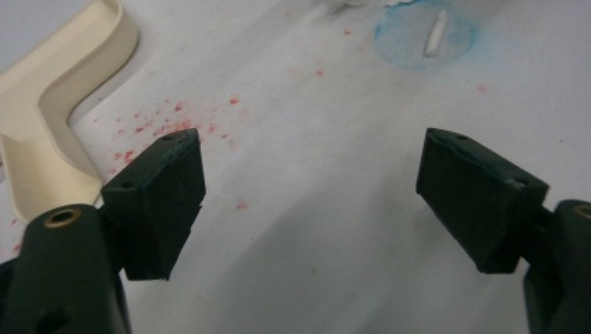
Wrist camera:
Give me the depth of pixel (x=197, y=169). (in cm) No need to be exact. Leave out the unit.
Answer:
10
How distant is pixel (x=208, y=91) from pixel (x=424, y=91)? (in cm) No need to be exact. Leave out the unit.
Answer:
11
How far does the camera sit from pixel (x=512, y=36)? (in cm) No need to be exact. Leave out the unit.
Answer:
13
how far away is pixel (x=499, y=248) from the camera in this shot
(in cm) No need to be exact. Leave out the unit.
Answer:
7
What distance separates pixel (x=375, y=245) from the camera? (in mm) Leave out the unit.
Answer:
106
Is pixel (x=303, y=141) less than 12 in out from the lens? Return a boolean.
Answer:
True
